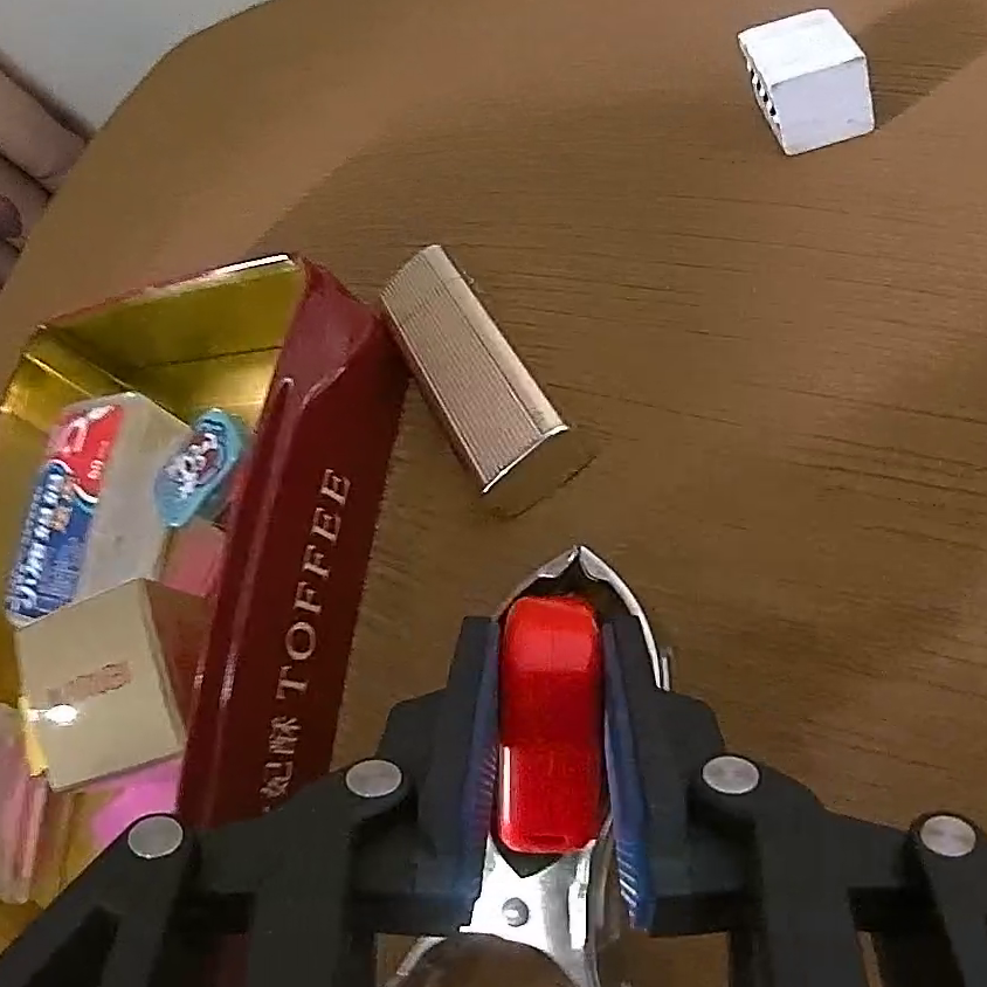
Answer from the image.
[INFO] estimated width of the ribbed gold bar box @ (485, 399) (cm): 2.8
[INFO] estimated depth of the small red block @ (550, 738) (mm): 104
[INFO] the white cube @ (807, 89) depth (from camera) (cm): 17.6
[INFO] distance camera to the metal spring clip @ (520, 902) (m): 0.124
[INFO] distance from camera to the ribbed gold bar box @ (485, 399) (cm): 18.5
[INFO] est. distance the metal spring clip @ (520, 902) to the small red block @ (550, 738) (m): 0.050
